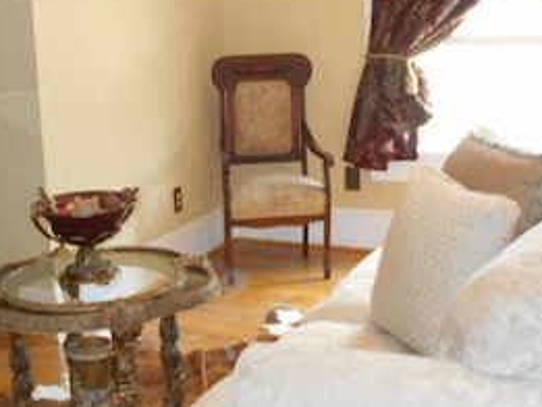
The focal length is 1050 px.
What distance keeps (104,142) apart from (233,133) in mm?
826

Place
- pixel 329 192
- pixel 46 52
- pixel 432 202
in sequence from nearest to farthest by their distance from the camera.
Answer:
pixel 432 202 → pixel 46 52 → pixel 329 192

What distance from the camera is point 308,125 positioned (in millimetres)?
5334

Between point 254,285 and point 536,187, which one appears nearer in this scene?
point 536,187

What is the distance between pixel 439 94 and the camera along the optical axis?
17.0 ft

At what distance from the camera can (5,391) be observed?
369 centimetres

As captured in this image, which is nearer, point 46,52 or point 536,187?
point 536,187

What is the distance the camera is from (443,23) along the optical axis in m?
4.92

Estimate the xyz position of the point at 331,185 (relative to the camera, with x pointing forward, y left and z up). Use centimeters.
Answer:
(527, -29, 9)

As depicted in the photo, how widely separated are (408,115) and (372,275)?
1.85 m

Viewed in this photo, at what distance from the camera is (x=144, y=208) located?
480cm

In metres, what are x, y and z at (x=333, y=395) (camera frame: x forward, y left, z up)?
(1.95, -0.11, -0.35)

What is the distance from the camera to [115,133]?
14.9 ft

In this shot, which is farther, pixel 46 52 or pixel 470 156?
pixel 46 52

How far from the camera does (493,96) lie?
509 cm

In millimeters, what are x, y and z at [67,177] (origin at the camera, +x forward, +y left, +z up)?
(4227, 830, 106)

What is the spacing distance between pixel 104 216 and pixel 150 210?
1934 mm

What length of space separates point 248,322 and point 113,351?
4.77 ft

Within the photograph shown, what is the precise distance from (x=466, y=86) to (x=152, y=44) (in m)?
1.52

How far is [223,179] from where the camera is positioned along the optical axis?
497 centimetres

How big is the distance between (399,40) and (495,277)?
316 centimetres

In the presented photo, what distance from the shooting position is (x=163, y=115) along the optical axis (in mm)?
4908

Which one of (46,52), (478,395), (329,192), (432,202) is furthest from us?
(329,192)
